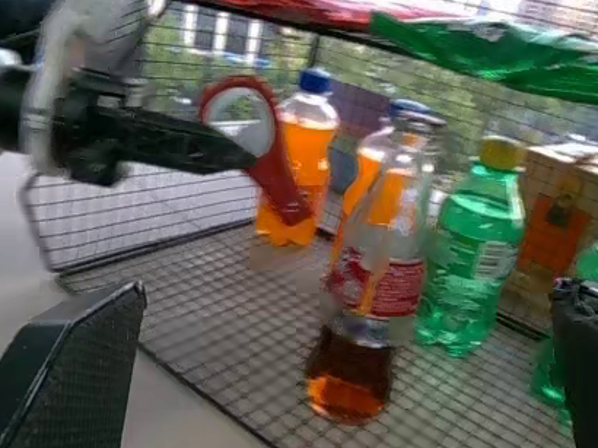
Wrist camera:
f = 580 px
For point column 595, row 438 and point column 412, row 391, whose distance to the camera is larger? point column 412, row 391
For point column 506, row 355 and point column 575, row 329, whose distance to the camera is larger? point column 506, row 355
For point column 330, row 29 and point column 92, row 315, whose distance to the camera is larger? point column 330, row 29
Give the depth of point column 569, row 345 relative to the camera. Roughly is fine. around 0.09 metres
